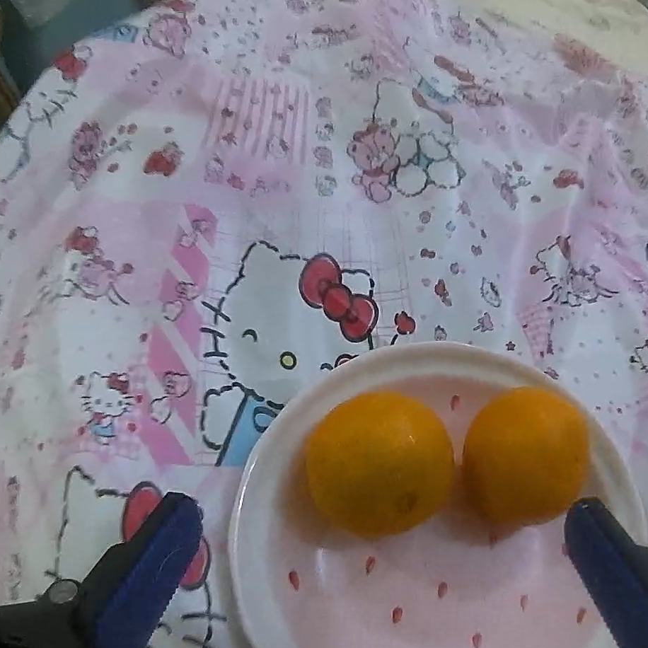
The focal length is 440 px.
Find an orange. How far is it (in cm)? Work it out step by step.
Pixel: (380, 455)
Opposite edges: (307, 478), (452, 448)
Apparent size = sqrt((452 - 307)^2 + (478 - 448)^2) = 148 px
Real size ≈ 5.9 cm
Distance = focal length * real size / apparent size = 440 * 5.9 / 148 = 17.5 cm
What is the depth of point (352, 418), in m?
0.168
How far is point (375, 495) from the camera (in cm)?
16.1
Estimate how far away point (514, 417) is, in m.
0.180
